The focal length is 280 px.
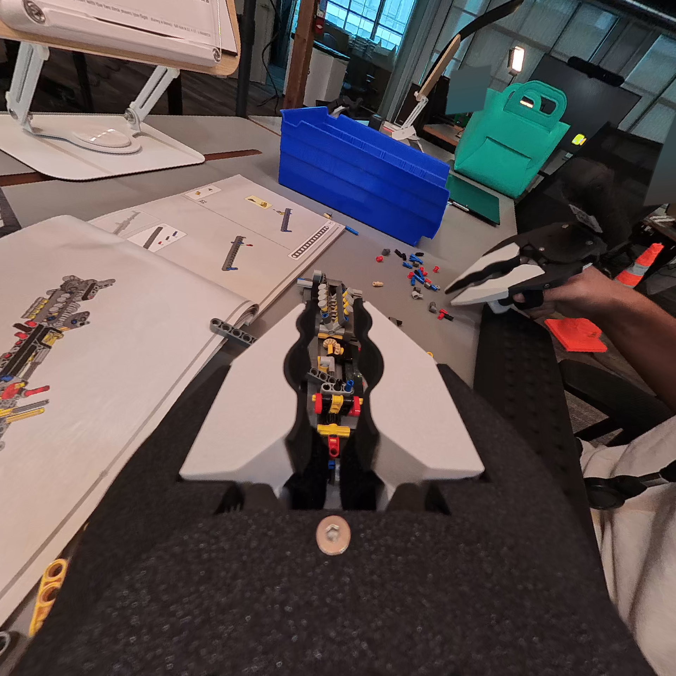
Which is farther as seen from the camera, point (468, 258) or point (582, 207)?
point (468, 258)

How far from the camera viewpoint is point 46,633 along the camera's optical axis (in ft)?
0.139

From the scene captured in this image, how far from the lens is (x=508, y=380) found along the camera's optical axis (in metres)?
0.291

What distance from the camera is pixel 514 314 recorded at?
1.312 ft

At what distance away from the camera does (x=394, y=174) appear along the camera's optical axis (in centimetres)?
42.4

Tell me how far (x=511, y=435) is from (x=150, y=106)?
22.92 inches

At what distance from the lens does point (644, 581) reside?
21.1 cm

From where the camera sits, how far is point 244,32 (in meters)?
0.594

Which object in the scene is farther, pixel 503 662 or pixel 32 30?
pixel 32 30

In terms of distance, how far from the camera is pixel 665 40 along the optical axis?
4.255 meters

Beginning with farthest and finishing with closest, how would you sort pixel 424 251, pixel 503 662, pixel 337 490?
pixel 424 251
pixel 337 490
pixel 503 662

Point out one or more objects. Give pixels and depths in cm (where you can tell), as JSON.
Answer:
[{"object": "instruction booklet", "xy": [153, 292], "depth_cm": 22.6}, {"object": "lego chassis", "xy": [331, 351]}]

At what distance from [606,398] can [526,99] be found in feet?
3.878

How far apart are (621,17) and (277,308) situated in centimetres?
768.8

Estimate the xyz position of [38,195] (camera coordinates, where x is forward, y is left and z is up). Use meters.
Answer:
(0.283, 0.298, 0.142)

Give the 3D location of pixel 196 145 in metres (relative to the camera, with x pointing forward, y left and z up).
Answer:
(0.490, 0.245, 0.332)

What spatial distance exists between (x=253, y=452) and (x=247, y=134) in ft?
2.439

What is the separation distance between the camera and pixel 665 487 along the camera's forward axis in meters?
0.239
